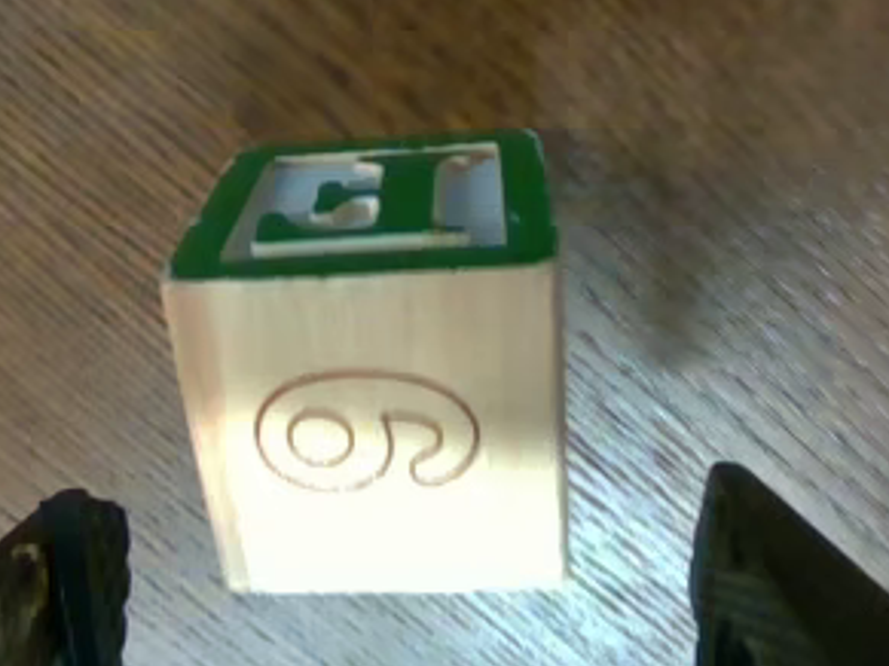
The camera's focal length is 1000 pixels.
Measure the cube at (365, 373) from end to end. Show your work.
Real span ≈ 4.2 cm
Opposite edges: (353, 140), (378, 592)
Span in the image = √((378 - 353)² + (592 - 140)²) = 453 px
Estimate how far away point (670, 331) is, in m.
0.106
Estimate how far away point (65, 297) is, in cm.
11.2
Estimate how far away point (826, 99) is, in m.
0.095
